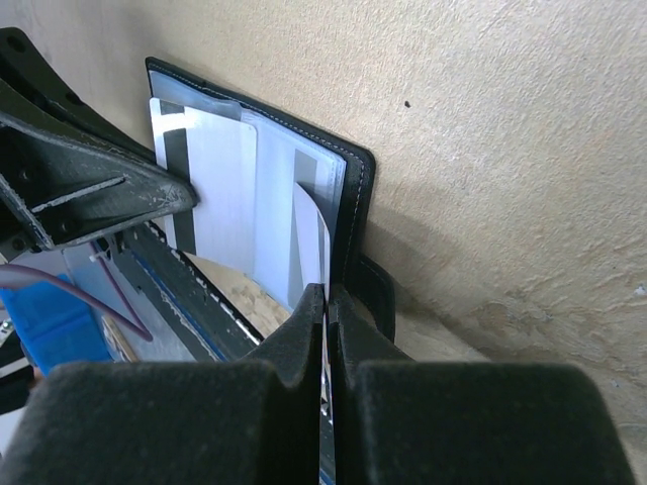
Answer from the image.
Query: Estimate the distance between the camera and the cover at (356, 202).
Result: 0.143 m.
Query: Estimate the distance between the camera and pixel (58, 165).
Result: 0.190 m.
Query: Estimate the distance between the camera and pixel (602, 192).
Result: 0.090 m.
